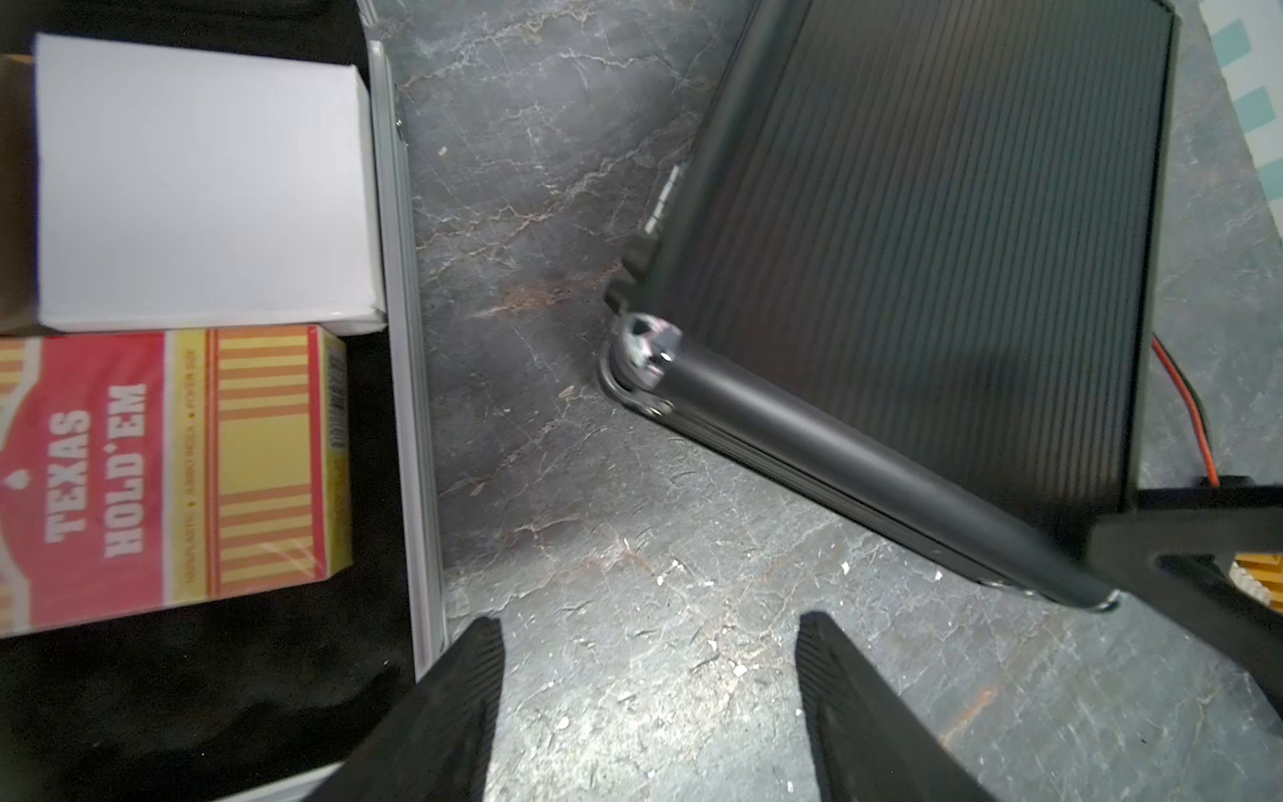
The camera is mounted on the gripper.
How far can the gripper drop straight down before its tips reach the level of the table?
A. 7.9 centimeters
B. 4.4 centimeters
A. 7.9 centimeters

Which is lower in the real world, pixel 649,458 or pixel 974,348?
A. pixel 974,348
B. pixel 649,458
B. pixel 649,458

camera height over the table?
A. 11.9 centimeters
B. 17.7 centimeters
B. 17.7 centimeters

